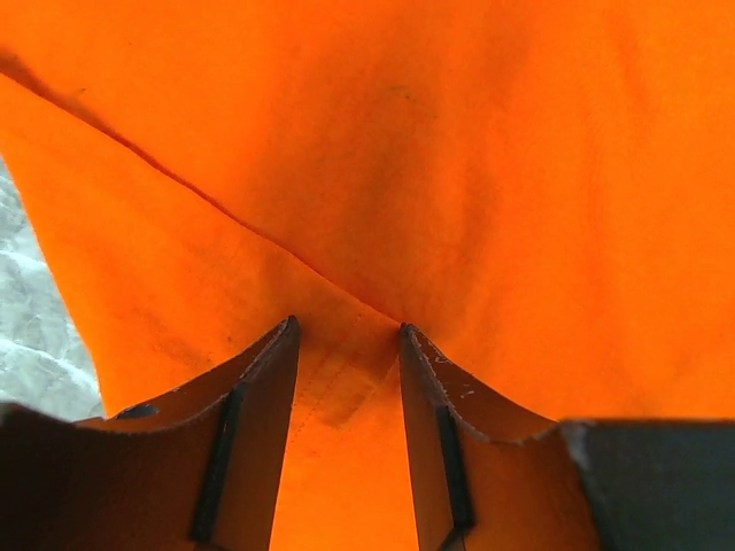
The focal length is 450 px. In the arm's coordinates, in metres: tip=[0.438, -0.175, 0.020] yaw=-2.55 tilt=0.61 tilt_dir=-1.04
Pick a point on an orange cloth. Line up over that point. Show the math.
Orange cloth: at (498, 175)
Going straight down, the gripper lands at: (348, 326)
Error right in the image ≈ 0.048 m
Error up in the image ≈ 0.051 m
Image right, in the arm's axes = (cos(yaw), sin(yaw)) = (cos(-2.55), sin(-2.55)) = (-0.830, -0.558)
Image up, in the arm's axes = (-sin(yaw), cos(yaw)) = (0.558, -0.830)
Move = error right × image right + error up × image up = 0.048 × (-0.830, -0.558) + 0.051 × (0.558, -0.830) = (-0.011, -0.069) m
New position = tip + move = (0.438, -0.175) + (-0.011, -0.069) = (0.427, -0.244) m
Distance to move = √((-0.011)² + (-0.069)²) = 0.070 m
Lined up before the move (within 0.02 m)? 0.070 ≥ 0.02, so no
